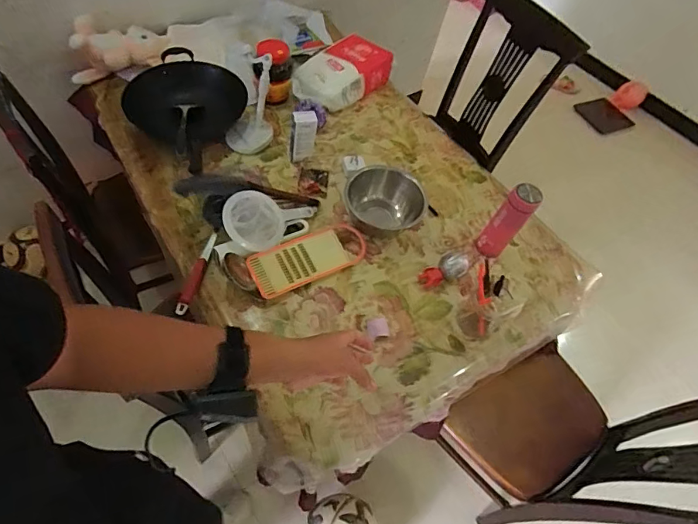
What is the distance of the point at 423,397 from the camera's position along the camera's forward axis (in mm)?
871

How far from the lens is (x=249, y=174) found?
3.588 ft

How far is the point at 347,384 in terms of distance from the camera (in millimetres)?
861

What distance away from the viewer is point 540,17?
1.459 meters

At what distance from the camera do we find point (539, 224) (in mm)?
1165

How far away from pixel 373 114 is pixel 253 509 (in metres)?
1.198

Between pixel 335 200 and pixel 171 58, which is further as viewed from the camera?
pixel 171 58

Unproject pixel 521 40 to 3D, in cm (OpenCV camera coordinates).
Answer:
(54.7, -71.0, 149.8)

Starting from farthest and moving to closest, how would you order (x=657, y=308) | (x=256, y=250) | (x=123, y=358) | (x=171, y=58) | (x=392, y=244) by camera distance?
(x=657, y=308) → (x=171, y=58) → (x=392, y=244) → (x=256, y=250) → (x=123, y=358)

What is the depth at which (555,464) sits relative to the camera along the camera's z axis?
114.1 centimetres

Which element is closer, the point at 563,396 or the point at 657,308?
the point at 563,396

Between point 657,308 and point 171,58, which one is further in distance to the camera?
point 657,308

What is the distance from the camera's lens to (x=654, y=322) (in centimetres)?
215.4

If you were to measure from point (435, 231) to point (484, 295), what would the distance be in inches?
9.31

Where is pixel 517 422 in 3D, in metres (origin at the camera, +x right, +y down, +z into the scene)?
(0.424, 0.408, 1.184)

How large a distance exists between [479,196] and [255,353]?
84.0cm

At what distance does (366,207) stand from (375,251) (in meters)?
0.128

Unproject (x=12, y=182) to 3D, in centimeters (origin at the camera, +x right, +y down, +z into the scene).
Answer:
(-112.1, -26.5, 138.2)

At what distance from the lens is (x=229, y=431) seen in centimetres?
141.2

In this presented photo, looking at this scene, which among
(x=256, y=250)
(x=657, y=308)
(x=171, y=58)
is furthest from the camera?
(x=657, y=308)

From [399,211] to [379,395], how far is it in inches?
16.59

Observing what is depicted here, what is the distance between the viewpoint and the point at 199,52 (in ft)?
4.112

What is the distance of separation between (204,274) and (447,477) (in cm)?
107.0
